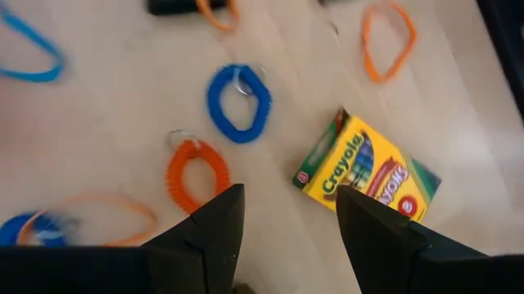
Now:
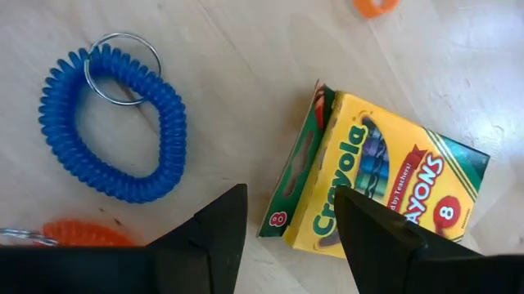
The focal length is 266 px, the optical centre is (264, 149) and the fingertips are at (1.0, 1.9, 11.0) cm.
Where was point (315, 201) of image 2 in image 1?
[326, 171]
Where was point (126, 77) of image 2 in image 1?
[249, 81]
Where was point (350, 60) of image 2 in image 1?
[361, 100]
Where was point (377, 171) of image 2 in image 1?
[365, 164]
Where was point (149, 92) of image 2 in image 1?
[257, 91]
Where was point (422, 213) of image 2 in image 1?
[391, 202]
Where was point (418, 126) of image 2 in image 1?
[394, 147]
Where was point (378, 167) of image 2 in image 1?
[367, 162]
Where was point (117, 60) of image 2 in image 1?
[248, 72]
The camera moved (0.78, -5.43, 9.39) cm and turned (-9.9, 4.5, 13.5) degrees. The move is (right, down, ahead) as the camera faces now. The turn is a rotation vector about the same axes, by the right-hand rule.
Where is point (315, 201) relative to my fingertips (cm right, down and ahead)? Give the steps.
In image 1: (326, 171)
Lens distortion: small
Without the rotation = (326, 171) rotated by (9.9, -4.5, -13.5) degrees = (303, 113)
Parallax in y = 113 − 201 = -88 px
Pixels from centre = 113 − 149 = -36 px
Depth = (focal length × move down − pixels from centre × move ahead) ÷ parallax = (266 × (-5.43) − (-36) × 9.39) ÷ (-88) = (-1444.38 − (-338.04)) ÷ (-88) = -1106.34 ÷ (-88) = 12.6 cm
Right of the camera = (x − centre x) × depth ÷ focal length = (315 − 264) × 12.6 ÷ 266 = 2.4 cm
Down from the camera = (y − centre y) × depth ÷ focal length = (201 − 149) × 12.6 ÷ 266 = 2.5 cm
Offset = (right, down, depth) − fingertips = (2.4, 2.5, 12.6) − (1.0, 1.9, 11.0) = (1.4, 0.6, 1.6) cm
Is that point where the fingertips would close? maybe
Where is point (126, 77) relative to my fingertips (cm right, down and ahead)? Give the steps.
In image 1: (249, 81)
Lens distortion: small
Without the rotation = (249, 81) rotated by (9.9, -4.5, -13.5) degrees = (204, 37)
Parallax in x = 204 − 126 = 78 px
Pixels from centre = 204 − 264 = -60 px
Depth = (focal length × move right − pixels from centre × move ahead) ÷ parallax = (266 × 0.78 − (-60) × 9.39) ÷ 78 = (207.48 − (-563.4)) ÷ 78 = 770.88 ÷ 78 = 9.9 cm
Right of the camera = (x − centre x) × depth ÷ focal length = (126 − 264) × 9.9 ÷ 266 = -5.1 cm
Down from the camera = (y − centre y) × depth ÷ focal length = (77 − 149) × 9.9 ÷ 266 = -2.7 cm
Offset = (right, down, depth) − fingertips = (-5.1, -2.7, 9.9) − (1.0, 1.9, 11.0) = (-6.1, -4.6, -1.1) cm
Is that point where the fingertips would close? no
